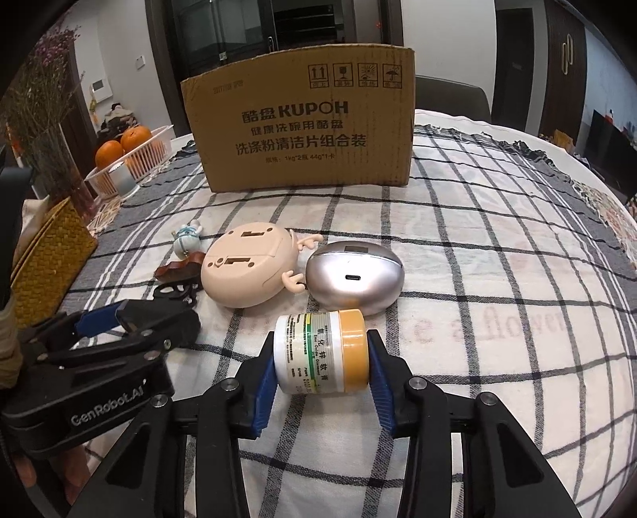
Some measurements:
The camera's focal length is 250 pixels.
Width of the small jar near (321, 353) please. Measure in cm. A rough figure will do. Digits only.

4

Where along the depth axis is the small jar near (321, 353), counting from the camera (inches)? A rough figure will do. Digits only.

4

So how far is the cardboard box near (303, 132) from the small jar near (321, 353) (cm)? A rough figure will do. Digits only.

20

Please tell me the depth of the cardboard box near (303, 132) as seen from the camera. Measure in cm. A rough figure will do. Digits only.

21

